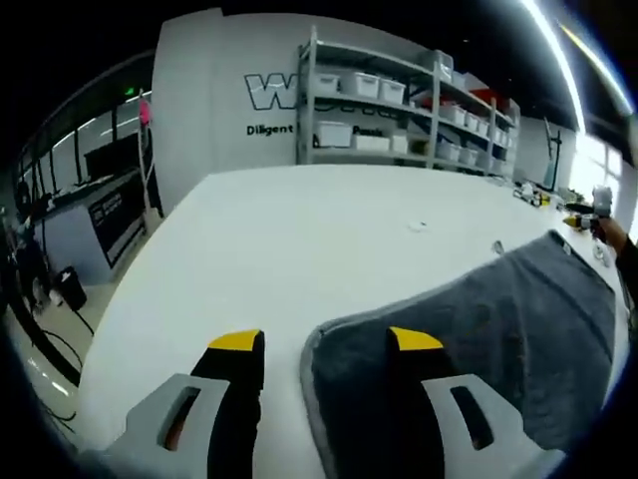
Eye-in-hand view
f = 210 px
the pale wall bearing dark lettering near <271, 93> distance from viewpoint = 211 cm
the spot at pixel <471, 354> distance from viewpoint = 12 cm
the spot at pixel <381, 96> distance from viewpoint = 190 cm
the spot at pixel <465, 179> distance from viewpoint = 92 cm
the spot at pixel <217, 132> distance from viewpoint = 209 cm
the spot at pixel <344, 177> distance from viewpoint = 64 cm
